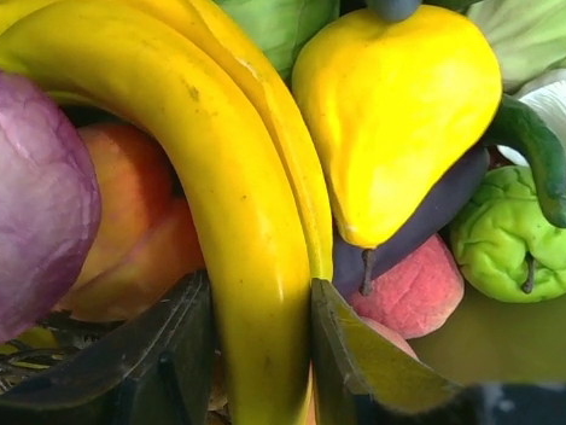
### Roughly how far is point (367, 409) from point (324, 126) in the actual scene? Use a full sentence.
The segment joining point (367, 409) and point (324, 126) has a length of 14.0 cm.

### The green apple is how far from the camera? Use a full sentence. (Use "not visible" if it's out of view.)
Relative to the camera, the green apple sits at a depth of 24.1 cm.

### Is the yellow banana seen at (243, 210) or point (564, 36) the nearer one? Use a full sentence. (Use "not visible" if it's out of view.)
Of point (564, 36) and the yellow banana seen at (243, 210), the one nearer the lens is the yellow banana seen at (243, 210).

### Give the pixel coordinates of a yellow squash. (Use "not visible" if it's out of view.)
(394, 114)

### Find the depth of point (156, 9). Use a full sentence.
The camera sees point (156, 9) at a depth of 14.9 cm.

